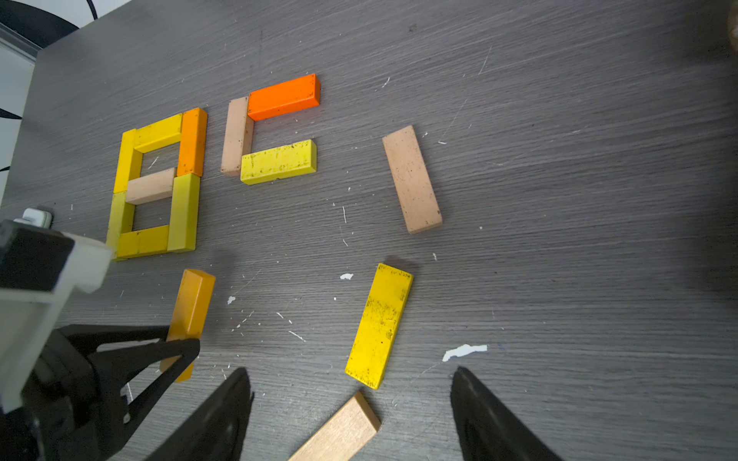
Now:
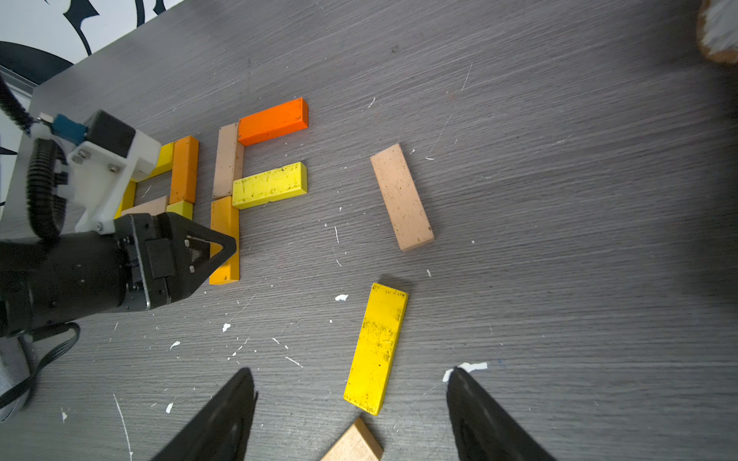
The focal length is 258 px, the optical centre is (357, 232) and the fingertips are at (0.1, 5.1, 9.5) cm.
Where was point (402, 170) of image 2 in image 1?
[414, 152]
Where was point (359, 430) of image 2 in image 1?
[359, 403]
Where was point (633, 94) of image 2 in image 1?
[654, 86]
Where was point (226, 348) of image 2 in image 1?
[230, 320]
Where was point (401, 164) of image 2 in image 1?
[413, 146]
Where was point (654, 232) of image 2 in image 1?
[663, 226]
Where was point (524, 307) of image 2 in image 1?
[527, 294]
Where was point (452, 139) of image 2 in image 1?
[466, 123]
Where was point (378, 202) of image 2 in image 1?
[387, 184]
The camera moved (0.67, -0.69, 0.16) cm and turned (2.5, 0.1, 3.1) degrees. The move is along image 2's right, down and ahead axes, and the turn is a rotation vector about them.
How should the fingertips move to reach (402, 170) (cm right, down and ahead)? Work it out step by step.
Match in image 1: (414, 152)
Lens distortion: small
Corrected for the turn = (414, 152) rotated by (-2.5, -0.1, -3.1) degrees = (409, 161)
Disparity in y = 161 − 170 = -9 px, too small to triangulate
Depth by eye ≈ 23.1 cm
Right of the camera ≈ 4.1 cm
Down from the camera ≈ -5.2 cm
Offset = (right, down, depth) − fingertips = (4.1, -5.2, 23.1) − (0.1, 5.1, 9.5) = (4.0, -10.3, 13.6) cm
Is that point where the fingertips would close? no
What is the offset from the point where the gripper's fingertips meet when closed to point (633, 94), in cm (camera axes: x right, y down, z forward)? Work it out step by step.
Match in image 1: (654, 86)
Lens distortion: small
Corrected for the turn = (654, 86) rotated by (-2.5, -0.1, -3.1) degrees = (638, 86)
Disparity in y = 86 − 94 = -8 px, too small to triangulate
Depth by eye ≈ 19.1 cm
Right of the camera ≈ 20.6 cm
Down from the camera ≈ -9.5 cm
Offset = (right, down, depth) − fingertips = (20.6, -9.5, 19.1) − (0.1, 5.1, 9.5) = (20.5, -14.6, 9.6) cm
Is that point where the fingertips would close? no
